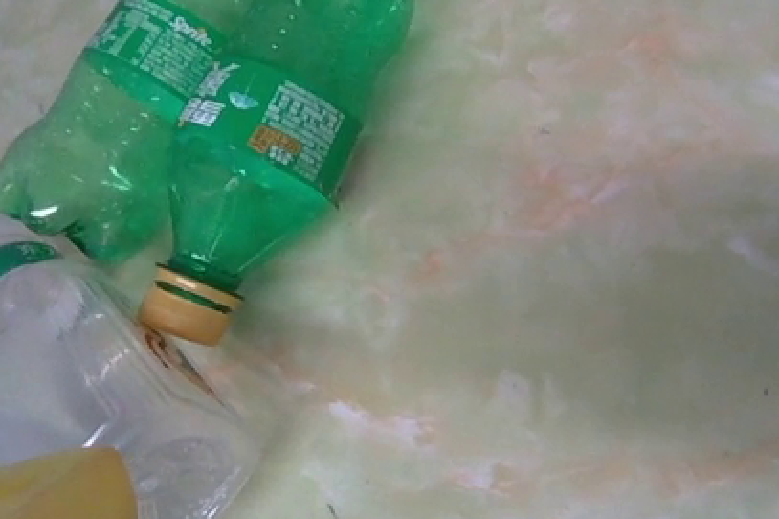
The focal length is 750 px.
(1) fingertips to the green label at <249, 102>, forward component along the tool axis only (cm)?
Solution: 17.2 centimeters
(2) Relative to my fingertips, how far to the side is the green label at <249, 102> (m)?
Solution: 0.082 meters to the left
